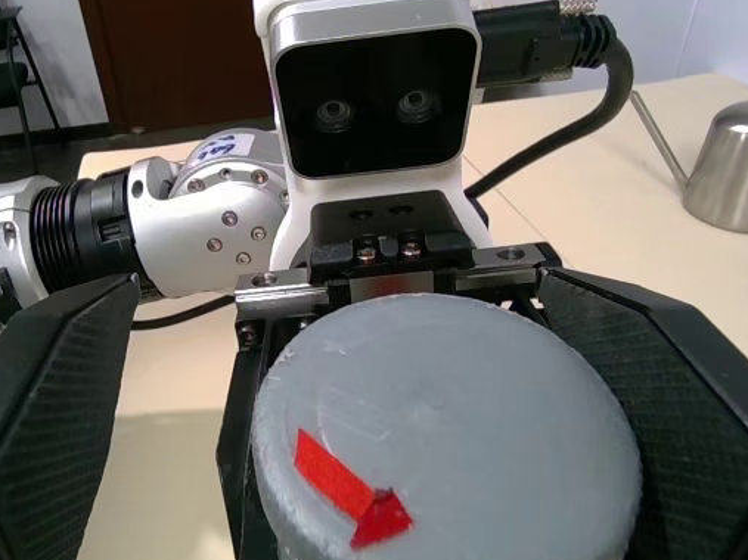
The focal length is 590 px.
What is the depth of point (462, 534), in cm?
6.1
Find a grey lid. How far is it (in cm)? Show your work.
Pixel: (453, 403)
Edges: (253, 444), (635, 444)
Size in pixels = 635 - 253 = 382 px
Physical size ~ 4.6 cm
Depth = focal length * physical size / size in pixels = 590 * 4.6 / 382 = 7.1 cm
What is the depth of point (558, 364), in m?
0.081
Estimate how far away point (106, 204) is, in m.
0.221
